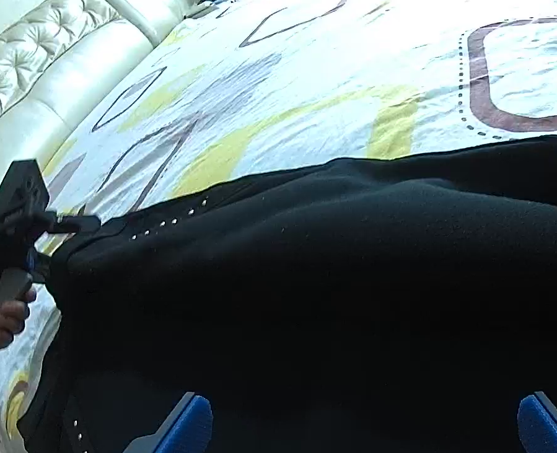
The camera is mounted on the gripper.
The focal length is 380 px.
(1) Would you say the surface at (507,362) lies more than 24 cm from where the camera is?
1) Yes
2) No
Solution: 2
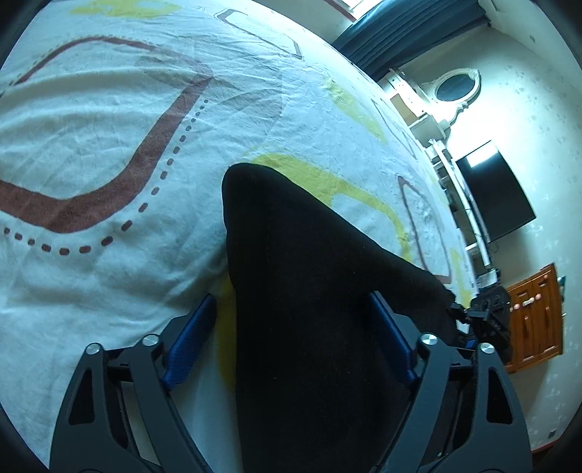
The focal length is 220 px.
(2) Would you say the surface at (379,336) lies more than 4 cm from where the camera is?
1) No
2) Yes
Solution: 2
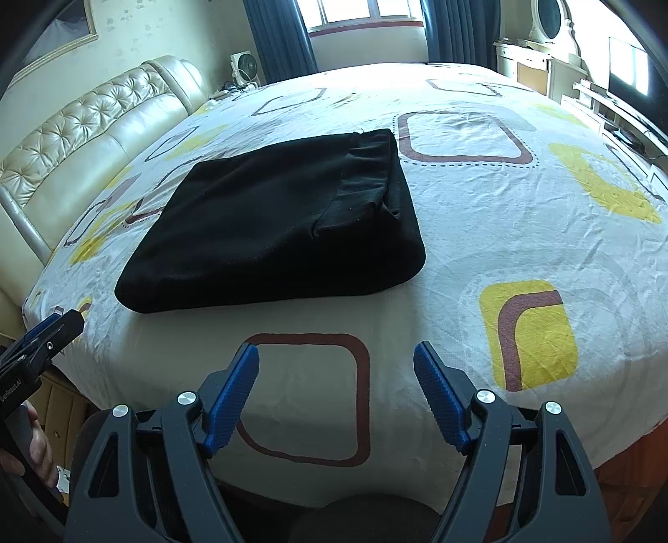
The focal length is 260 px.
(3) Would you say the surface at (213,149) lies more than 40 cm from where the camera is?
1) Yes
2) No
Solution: 1
